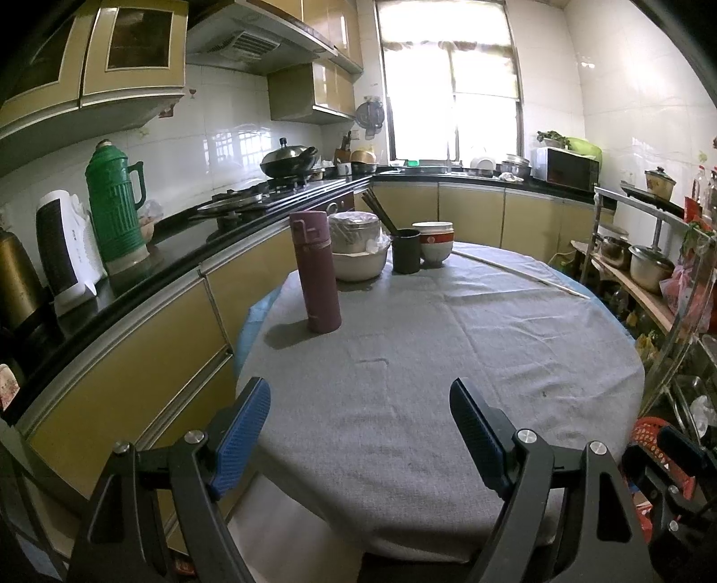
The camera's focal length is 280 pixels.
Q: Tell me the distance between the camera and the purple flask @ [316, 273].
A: 456mm.
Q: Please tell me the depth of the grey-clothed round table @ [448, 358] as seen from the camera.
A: 425mm.
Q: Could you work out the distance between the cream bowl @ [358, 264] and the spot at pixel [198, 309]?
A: 388mm.
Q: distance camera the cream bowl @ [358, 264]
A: 641mm.
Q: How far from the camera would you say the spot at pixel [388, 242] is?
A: 677mm.
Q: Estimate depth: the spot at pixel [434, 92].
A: 1651mm.
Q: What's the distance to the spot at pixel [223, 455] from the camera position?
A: 69mm.
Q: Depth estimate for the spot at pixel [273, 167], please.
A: 1182mm.
